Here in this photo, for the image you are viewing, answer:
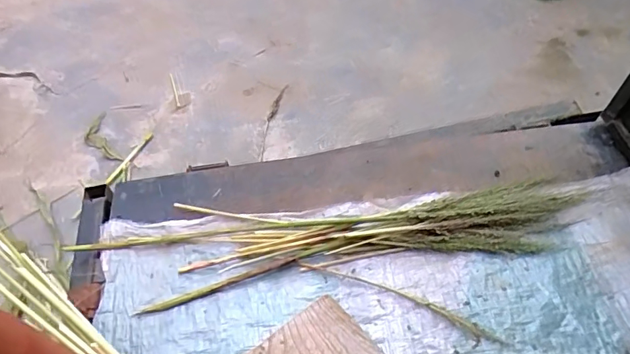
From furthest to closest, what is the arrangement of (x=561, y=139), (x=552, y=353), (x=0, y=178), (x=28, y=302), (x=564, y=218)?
(x=0, y=178) → (x=561, y=139) → (x=564, y=218) → (x=552, y=353) → (x=28, y=302)

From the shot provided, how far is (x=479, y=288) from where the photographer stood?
2.293 ft

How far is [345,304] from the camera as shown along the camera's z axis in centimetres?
68.7

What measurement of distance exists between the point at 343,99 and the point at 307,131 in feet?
0.62

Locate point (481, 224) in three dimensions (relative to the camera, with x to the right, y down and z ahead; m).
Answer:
(0.263, 0.075, 0.727)

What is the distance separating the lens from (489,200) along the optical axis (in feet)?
2.47

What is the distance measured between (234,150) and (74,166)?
53.5cm

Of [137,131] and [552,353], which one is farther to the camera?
[137,131]

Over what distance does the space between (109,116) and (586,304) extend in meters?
1.53

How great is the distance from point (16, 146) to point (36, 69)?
1.248 ft

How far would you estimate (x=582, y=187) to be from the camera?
2.595ft

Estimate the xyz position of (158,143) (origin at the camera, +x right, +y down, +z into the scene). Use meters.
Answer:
(-0.528, -0.113, 1.559)

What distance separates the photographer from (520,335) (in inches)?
25.96

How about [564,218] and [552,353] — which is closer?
[552,353]

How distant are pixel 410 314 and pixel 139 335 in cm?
39.0

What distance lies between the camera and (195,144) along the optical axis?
155.5cm

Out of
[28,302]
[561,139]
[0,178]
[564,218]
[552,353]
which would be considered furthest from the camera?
[0,178]

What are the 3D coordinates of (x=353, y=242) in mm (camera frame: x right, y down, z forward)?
(60, 102, 720)

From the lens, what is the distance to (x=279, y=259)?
71.5cm

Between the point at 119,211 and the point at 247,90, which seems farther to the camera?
the point at 247,90

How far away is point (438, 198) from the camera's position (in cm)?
79.0

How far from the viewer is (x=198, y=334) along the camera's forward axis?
65.9 cm

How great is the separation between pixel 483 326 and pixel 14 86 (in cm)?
186.8
